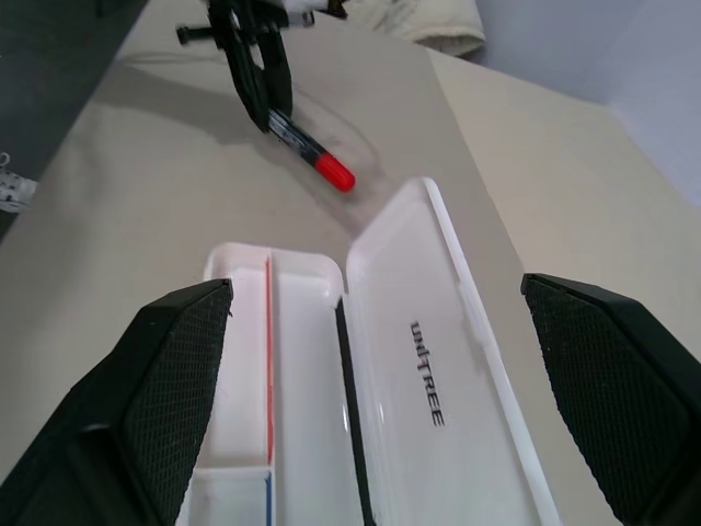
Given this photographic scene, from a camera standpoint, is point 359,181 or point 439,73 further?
point 439,73

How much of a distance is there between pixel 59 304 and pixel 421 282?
0.672 ft

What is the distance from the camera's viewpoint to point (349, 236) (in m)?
0.347

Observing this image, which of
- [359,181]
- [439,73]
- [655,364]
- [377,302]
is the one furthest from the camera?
[439,73]

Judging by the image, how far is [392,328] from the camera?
10.26 inches

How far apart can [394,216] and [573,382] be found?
0.691 ft

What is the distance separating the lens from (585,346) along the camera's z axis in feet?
0.253

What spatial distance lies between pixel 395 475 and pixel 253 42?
0.972 feet

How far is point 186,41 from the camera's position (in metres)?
0.325

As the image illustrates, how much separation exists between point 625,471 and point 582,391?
1.4 cm

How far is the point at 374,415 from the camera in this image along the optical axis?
0.238 meters

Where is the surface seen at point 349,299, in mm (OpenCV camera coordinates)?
(4, 25, 287)

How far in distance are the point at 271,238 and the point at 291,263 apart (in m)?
0.034

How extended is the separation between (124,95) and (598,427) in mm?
415

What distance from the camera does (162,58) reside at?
42.3 cm

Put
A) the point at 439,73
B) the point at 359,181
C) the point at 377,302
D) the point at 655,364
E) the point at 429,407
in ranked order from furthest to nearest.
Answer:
the point at 439,73
the point at 359,181
the point at 377,302
the point at 429,407
the point at 655,364

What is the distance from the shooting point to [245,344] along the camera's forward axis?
25.6 cm

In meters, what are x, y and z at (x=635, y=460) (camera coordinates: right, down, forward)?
(0.044, 0.030, 0.065)

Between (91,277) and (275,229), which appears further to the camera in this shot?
(275,229)

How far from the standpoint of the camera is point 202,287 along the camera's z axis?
94 mm

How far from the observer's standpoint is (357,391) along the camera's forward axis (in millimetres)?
250

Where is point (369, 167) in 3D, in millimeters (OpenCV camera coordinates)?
(25, -92, 419)

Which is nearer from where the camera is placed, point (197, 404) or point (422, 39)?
point (197, 404)
